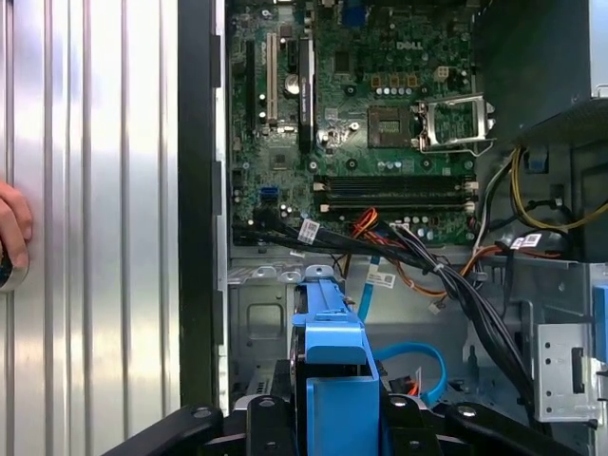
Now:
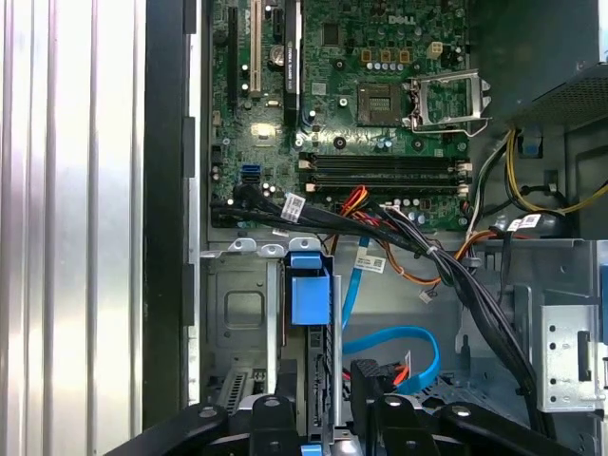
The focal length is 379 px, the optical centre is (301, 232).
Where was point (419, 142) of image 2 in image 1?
[427, 161]
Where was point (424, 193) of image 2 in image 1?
[432, 210]
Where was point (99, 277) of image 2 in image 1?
[132, 292]
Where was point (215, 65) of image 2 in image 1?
[234, 94]
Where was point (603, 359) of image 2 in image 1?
[596, 373]
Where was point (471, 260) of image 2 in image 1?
[478, 275]
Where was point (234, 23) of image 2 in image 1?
[251, 55]
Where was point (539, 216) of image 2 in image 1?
[539, 235]
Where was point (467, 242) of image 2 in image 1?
[474, 258]
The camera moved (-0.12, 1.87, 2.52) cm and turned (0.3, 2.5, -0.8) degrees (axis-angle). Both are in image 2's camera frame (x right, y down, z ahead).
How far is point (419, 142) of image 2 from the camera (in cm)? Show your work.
Same point in image 1: (427, 161)
Lens distortion: small
Without the rotation = (427, 161) rotated by (-0.3, -2.5, 0.8) degrees = (410, 166)
Disparity in y = 166 − 142 = 24 px
Pixels from centre = 166 − 232 = -66 px
Depth = (focal length × move down − pixels from centre × move ahead) / disparity = (379 × 1.87 − (-66) × 2.52) / 24 = (708.73 − (-166.32)) / 24 = 875.05 / 24 = 36.5 cm
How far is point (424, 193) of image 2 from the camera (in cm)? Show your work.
Same point in image 1: (432, 210)
Lens distortion: small
Without the rotation = (432, 210) rotated by (-0.3, -2.5, 0.8) degrees = (414, 214)
Disparity in y = 214 − 193 = 21 px
Pixels from centre = 214 − 232 = -18 px
Depth = (focal length × move down − pixels from centre × move ahead) / disparity = (379 × 1.87 − (-18) × 2.52) / 21 = (708.73 − (-45.36)) / 21 = 754.09 / 21 = 35.9 cm
